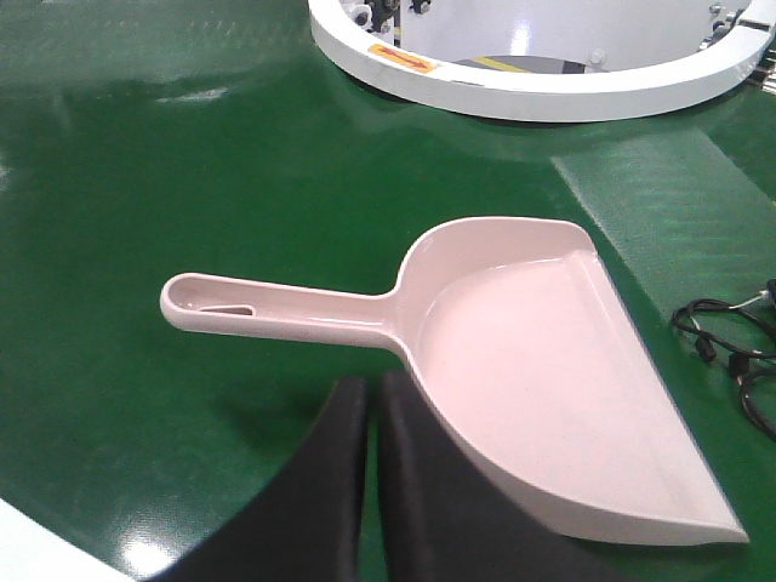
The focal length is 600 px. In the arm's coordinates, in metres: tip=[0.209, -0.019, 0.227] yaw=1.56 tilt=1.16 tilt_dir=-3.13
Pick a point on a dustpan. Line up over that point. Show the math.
Dustpan: at (534, 388)
Where the gripper would land: below the image
Error right in the image ≈ 0.094 m
Error up in the image ≈ 0.137 m
Image right, in the arm's axes = (cos(yaw), sin(yaw)) = (cos(1.56), sin(1.56)) = (0.011, 1.000)
Image up, in the arm's axes = (-sin(yaw), cos(yaw)) = (-1.000, 0.011)
Move = error right · image right + error up · image up = 0.094 · (0.011, 1.000) + 0.137 · (-1.000, 0.011) = (-0.136, 0.096) m
Goal = tip + move = (0.209, -0.019) + (-0.136, 0.096) = (0.073, 0.077) m
Length of the move = √((-0.136)² + 0.096²) = 0.166 m
Lined up before the move (within 0.02 m)? 0.166 ≥ 0.02, so no
